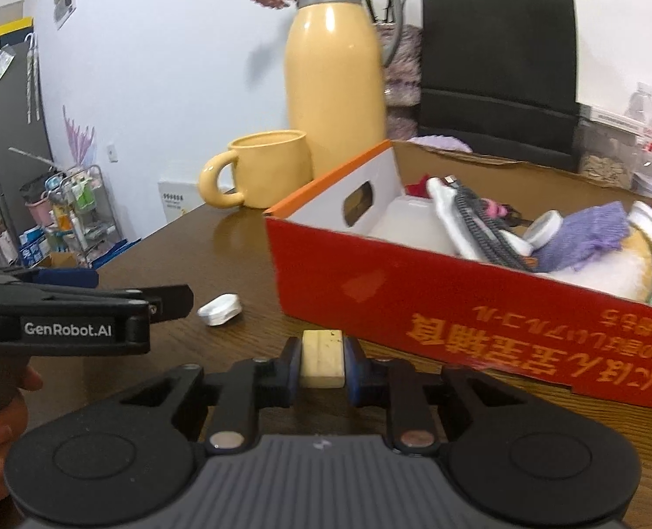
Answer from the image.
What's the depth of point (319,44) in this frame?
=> 13.3 in.
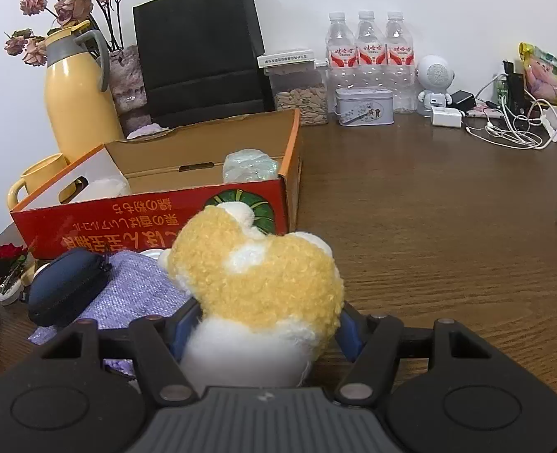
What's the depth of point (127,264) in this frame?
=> 8.0 in.
